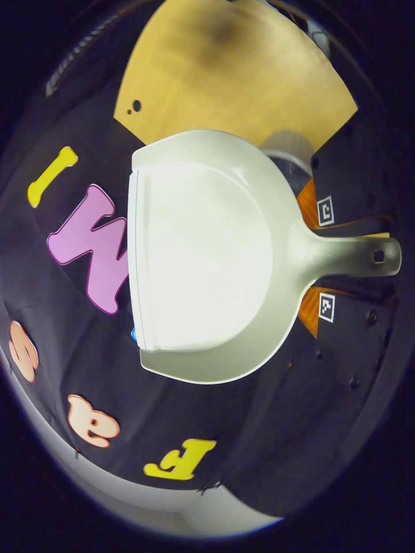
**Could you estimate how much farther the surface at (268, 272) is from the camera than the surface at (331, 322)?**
~2.4 inches.

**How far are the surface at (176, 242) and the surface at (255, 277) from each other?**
~2.7 inches.

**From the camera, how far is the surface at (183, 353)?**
~5.3 inches.

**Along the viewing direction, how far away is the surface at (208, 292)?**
~5.1 inches.

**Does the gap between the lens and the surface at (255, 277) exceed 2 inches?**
Yes.

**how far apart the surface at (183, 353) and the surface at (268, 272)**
~3.7 inches.

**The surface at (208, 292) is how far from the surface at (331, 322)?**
~3.6 inches.

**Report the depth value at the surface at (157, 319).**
~5.3 inches.

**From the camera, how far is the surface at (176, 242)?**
~5.0 inches.

